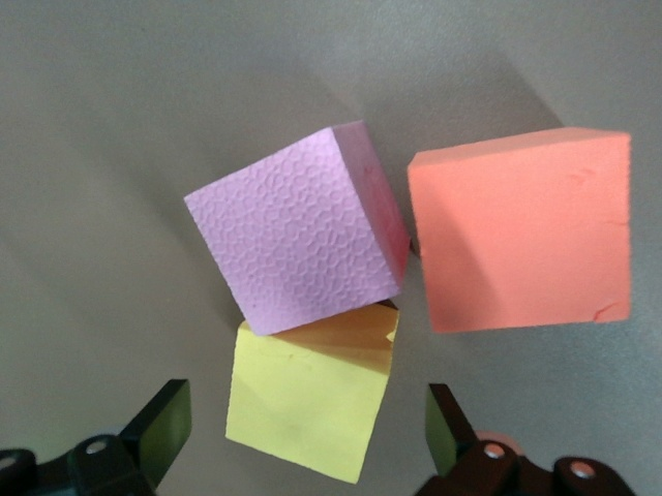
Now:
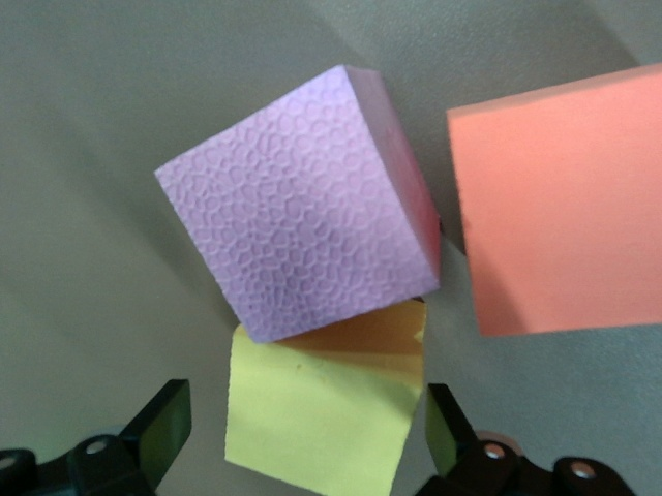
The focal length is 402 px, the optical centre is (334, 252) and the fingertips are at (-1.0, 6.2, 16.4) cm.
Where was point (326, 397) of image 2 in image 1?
[312, 383]
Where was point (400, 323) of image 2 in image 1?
[373, 324]
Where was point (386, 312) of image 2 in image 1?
[360, 313]
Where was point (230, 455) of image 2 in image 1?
[230, 433]
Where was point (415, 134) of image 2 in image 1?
[392, 170]
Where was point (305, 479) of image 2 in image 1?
[293, 454]
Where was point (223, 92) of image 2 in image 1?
[235, 130]
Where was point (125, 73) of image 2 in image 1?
[153, 110]
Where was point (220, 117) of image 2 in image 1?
[232, 149]
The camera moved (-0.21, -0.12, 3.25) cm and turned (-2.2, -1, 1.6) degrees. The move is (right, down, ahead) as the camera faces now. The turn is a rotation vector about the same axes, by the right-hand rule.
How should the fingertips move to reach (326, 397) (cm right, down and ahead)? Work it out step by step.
Match in image 1: (312, 383)
Lens distortion: small
Without the rotation = (312, 383) rotated by (2.2, 1, -1.6) degrees = (323, 366)
Disparity in y = 366 − 397 = -31 px
Pixels from centre = 366 − 252 = 114 px
Depth = (focal length × move down − pixels from centre × move ahead) ÷ disparity = (402 × (-0.12) − 114 × 3.25) ÷ (-31) = (-48.24 − 370.5) ÷ (-31) = -418.74 ÷ (-31) = 13.5 cm
Right of the camera = (x − centre x) × depth ÷ focal length = (326 − 334) × 13.5 ÷ 402 = -0.3 cm
Down from the camera = (y − centre y) × depth ÷ focal length = (397 − 252) × 13.5 ÷ 402 = 4.9 cm
From the fingertips = (right, down, depth) − fingertips = (-0.3, 4.9, 13.5) − (-1.0, 6.2, 16.4) = (0.7, -1.3, -2.9) cm
Is that point where the fingertips would close? maybe
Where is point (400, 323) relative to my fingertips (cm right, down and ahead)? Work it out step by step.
Match in image 1: (373, 324)
Lens distortion: small, but the point shifts too little to triangulate reliably
Depth ≈ 15.4 cm
Right of the camera = (x − centre x) × depth ÷ focal length = (400 − 334) × 15.4 ÷ 402 = 2.5 cm
Down from the camera = (y − centre y) × depth ÷ focal length = (323 − 252) × 15.4 ÷ 402 = 2.7 cm
From the fingertips = (right, down, depth) − fingertips = (2.5, 2.7, 15.4) − (-1.0, 6.2, 16.4) = (3.5, -3.5, -1.0) cm
Is that point where the fingertips would close? no
